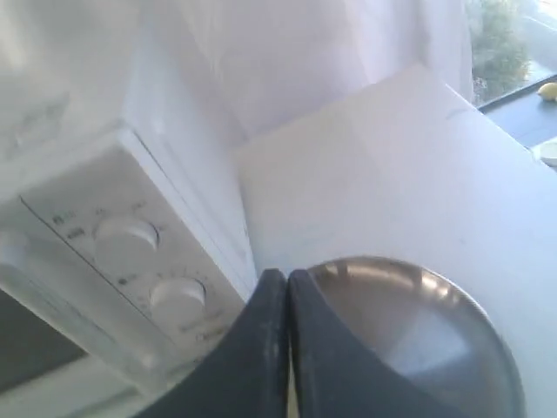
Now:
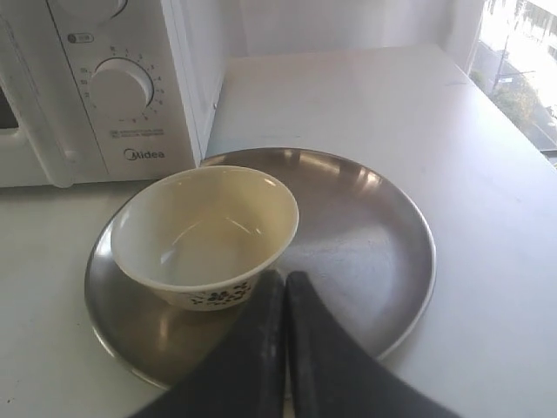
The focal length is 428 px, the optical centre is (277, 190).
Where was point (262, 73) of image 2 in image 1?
[271, 163]
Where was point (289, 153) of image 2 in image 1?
[334, 269]
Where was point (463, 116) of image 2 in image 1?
[479, 153]
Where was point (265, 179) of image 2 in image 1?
hidden
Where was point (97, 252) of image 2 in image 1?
out of view
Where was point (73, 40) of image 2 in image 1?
[124, 282]
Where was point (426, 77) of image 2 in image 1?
[425, 113]
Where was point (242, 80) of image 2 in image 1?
[256, 179]
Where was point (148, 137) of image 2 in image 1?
[211, 318]
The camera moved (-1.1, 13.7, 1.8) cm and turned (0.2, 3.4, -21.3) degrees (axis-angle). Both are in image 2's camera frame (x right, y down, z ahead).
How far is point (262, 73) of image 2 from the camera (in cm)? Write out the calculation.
In image 1: (271, 163)
Lens distortion: small
Without the rotation = (271, 163) rotated by (-0.2, -3.4, 21.3) degrees = (256, 159)
Parallax in y = 159 − 73 = 86 px
Pixels from centre = 159 − 190 = -31 px
Depth = (focal length × move down − pixels from centre × move ahead) ÷ parallax = (428 × 13.7 − (-31) × 1.8) ÷ 86 = (5863.6 − (-55.8)) ÷ 86 = 5919.4 ÷ 86 = 68.8 cm
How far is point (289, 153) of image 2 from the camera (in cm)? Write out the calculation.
In image 1: (334, 269)
Lens distortion: small
Without the rotation = (334, 269) rotated by (-0.2, -3.4, 21.3) degrees = (276, 281)
Parallax in y = 281 − 153 = 128 px
Pixels from centre = 281 − 190 = 91 px
Depth = (focal length × move down − pixels from centre × move ahead) ÷ parallax = (428 × 13.7 − 91 × 1.8) ÷ 128 = (5863.6 − 163.8) ÷ 128 = 5699.8 ÷ 128 = 44.5 cm
